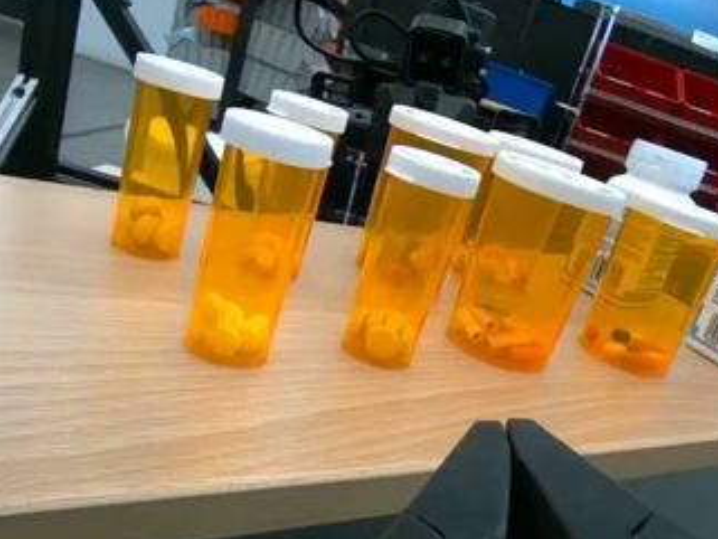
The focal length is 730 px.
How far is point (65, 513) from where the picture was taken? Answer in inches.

Approx. 4.9 in

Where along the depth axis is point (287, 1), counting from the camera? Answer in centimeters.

Approx. 258.7 cm

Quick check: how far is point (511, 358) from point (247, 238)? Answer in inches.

Approx. 4.1 in

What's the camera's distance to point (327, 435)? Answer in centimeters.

Approx. 17.1 cm

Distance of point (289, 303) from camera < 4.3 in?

No

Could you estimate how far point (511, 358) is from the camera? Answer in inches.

Approx. 9.5 in

